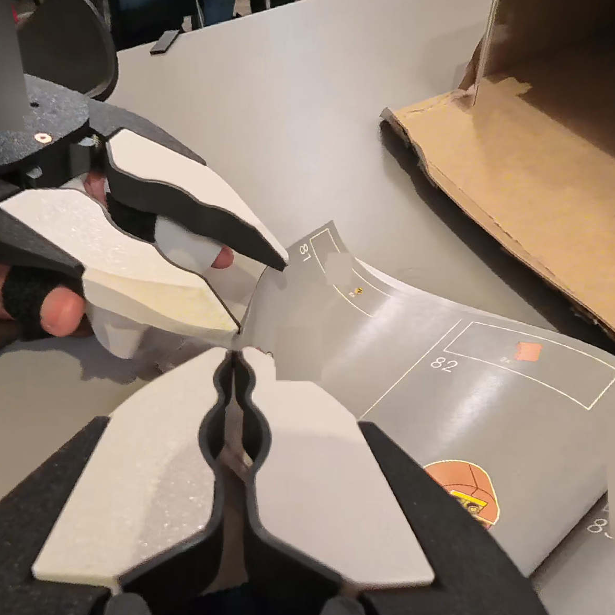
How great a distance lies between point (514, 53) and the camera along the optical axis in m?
0.36

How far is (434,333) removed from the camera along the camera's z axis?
20.5 cm

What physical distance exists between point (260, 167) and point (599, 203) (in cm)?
20.5

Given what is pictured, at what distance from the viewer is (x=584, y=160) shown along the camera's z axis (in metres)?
0.29

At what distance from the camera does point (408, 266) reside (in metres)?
0.25

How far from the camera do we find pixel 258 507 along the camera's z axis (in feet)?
0.23

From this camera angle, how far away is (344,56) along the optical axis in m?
0.42

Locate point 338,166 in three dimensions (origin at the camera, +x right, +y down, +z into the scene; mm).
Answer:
(15, -91, 319)

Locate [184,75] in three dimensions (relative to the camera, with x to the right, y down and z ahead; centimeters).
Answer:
(-12.8, -21.8, 44.1)

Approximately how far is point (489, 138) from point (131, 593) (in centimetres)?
33.1

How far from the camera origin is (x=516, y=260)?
250mm

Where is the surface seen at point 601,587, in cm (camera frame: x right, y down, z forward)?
(8.6, 8.5, 13.0)

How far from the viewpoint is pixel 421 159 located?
11.43 inches

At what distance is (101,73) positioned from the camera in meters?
0.31
